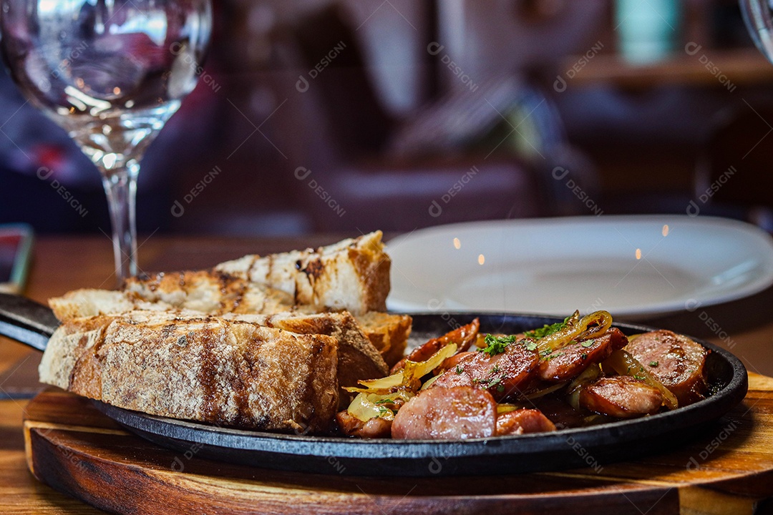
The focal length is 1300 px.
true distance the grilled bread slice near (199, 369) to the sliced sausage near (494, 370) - 107 mm
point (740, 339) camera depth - 639 mm
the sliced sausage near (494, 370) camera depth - 474 mm
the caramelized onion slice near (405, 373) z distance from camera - 500 mm
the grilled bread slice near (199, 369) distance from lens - 474 mm
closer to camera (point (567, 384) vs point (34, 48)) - point (567, 384)
